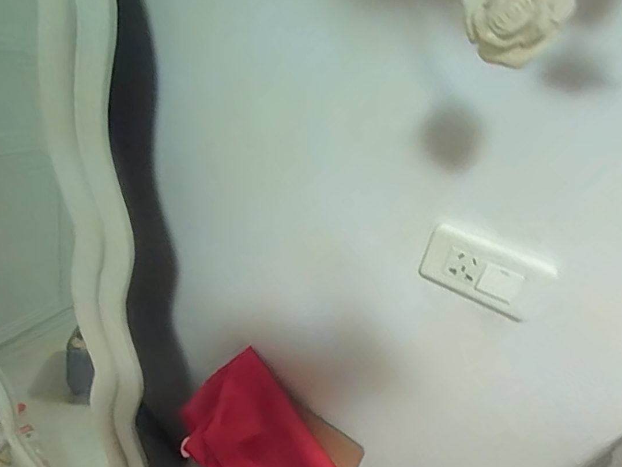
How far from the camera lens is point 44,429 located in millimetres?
1446

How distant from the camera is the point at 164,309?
944 mm

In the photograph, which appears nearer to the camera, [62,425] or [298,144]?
[298,144]

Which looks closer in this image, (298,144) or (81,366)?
(298,144)

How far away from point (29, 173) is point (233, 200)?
3.033ft

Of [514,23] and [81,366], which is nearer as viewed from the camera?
[514,23]

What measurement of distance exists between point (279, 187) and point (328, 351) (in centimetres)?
32.6

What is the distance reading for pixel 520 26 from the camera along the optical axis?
21.9 centimetres

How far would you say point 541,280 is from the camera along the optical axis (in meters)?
0.415

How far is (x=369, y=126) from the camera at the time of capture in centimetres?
75.8

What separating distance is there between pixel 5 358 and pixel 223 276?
1.221 meters

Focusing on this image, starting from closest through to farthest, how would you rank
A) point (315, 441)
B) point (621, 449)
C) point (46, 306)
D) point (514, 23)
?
point (514, 23)
point (621, 449)
point (315, 441)
point (46, 306)

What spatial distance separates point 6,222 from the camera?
4.705 ft

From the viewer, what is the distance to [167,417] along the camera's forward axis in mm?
940

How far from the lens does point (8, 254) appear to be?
1490 mm

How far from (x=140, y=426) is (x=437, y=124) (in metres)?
0.916

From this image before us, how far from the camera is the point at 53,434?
1.458 meters

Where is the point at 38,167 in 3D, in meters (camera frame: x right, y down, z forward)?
(-0.906, -0.219, 1.358)

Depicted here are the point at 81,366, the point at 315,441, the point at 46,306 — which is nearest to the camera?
the point at 315,441

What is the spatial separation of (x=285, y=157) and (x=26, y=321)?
1.379 metres

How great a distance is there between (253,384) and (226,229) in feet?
1.137

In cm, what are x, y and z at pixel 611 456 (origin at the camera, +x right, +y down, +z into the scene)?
(31.7, 23.6, 46.9)

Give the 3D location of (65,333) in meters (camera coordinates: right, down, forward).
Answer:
(-0.985, 0.399, 1.639)
